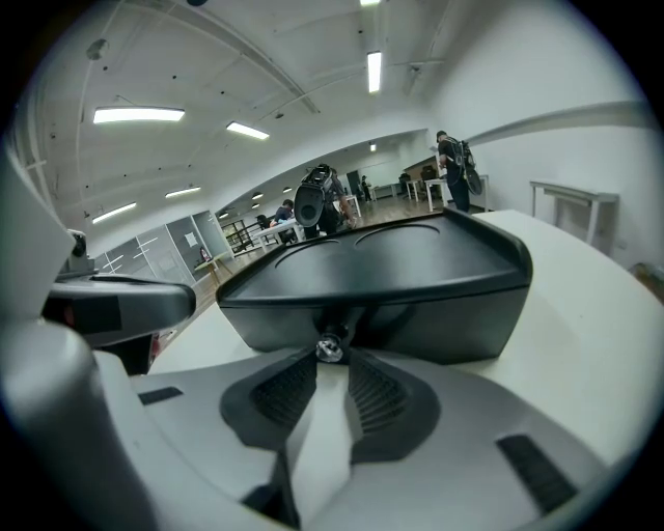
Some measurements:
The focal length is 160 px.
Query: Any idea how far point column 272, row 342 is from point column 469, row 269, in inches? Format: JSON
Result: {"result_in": 6.5}
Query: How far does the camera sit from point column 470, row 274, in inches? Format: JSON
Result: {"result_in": 2.6}
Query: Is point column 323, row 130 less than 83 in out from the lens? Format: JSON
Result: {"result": false}
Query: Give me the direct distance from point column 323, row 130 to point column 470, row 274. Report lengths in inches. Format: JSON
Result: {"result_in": 189.3}
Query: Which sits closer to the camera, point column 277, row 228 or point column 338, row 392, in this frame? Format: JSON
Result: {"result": "point column 338, row 392"}
